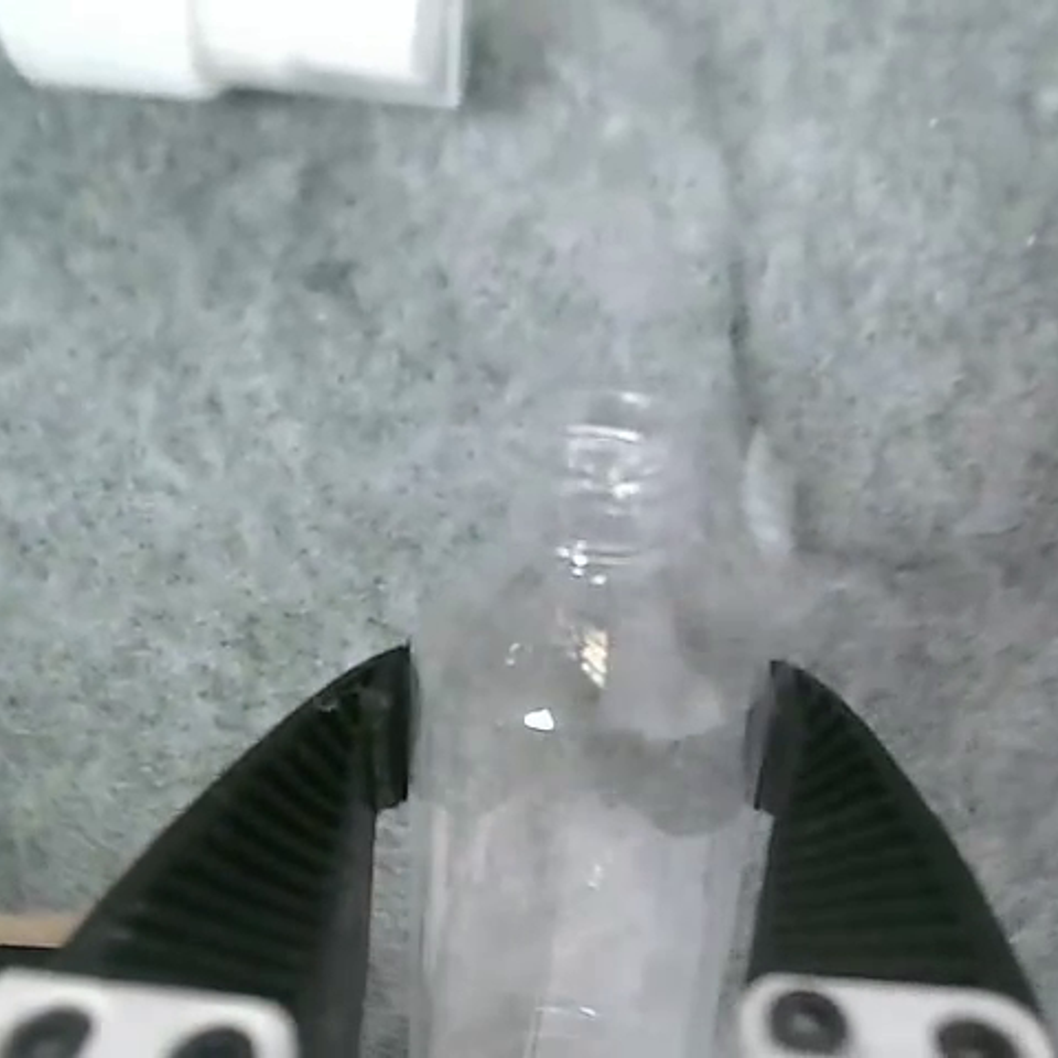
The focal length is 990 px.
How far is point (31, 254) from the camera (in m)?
0.118
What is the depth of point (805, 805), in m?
0.106
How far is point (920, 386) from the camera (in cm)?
12.7
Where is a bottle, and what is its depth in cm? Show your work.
Location: (594, 671)
Opposite edges: (419, 720), (745, 730)
Size in the image = sqrt((745 - 419)^2 + (730 - 720)^2) = 326 px
Physical size ≈ 4.2 cm
Depth = focal length * physical size / size in the image = 990 * 4.2 / 326 = 12.8 cm
